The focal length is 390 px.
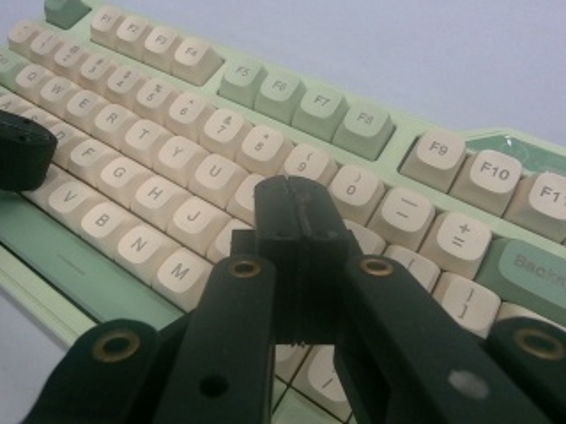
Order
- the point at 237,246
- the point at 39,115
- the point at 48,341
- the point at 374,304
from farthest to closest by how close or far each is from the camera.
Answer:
the point at 39,115 > the point at 48,341 > the point at 237,246 > the point at 374,304

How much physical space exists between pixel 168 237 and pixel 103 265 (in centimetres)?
2.4

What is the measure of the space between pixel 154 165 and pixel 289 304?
0.10 m

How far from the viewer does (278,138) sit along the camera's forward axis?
0.14m

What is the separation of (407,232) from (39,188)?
0.449ft

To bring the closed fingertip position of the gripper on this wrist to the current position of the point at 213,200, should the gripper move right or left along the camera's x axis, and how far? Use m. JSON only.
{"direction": "left", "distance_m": 0.028}

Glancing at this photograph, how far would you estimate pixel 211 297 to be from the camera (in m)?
0.06

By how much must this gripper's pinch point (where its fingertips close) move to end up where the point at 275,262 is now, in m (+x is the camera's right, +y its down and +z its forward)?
(-0.003, 0.004, -0.036)

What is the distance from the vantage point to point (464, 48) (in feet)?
0.74

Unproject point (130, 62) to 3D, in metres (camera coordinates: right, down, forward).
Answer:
(-0.075, -0.073, 0.183)

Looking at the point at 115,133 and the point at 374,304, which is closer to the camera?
the point at 374,304

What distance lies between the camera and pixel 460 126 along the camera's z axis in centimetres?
19.5

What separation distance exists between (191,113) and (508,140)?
12.2 cm

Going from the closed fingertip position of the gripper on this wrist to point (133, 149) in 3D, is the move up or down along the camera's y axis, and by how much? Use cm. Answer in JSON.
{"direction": "up", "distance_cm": 3.2}

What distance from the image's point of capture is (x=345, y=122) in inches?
5.74

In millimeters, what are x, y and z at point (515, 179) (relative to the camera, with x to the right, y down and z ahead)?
(75, -11, 129)

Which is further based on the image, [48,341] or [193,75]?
[193,75]

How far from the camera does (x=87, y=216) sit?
0.14 meters

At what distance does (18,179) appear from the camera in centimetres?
13.1

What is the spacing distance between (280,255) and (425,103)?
6.34 inches

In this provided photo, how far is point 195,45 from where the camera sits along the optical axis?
0.565 ft

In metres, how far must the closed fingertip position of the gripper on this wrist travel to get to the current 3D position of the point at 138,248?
0.05

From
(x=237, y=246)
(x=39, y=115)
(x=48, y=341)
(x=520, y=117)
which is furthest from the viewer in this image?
(x=520, y=117)

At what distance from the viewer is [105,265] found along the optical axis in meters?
0.13

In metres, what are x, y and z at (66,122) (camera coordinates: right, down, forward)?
(-0.099, -0.041, 0.169)

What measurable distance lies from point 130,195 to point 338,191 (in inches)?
3.06

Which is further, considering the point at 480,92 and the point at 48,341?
the point at 480,92
